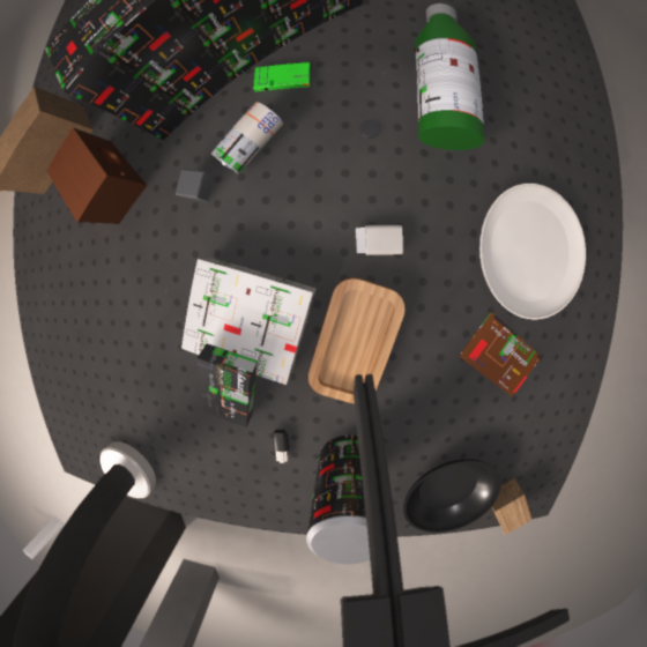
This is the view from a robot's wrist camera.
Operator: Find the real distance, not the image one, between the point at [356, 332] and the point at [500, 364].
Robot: 15.5 cm
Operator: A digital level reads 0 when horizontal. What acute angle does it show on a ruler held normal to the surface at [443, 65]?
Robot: 64°
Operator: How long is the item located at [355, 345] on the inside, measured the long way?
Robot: 9.3 cm
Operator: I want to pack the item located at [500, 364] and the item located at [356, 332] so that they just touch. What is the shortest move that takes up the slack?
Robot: 7.2 cm
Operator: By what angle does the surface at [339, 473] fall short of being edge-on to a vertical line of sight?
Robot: 0°
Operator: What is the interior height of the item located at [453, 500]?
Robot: 2.3 cm
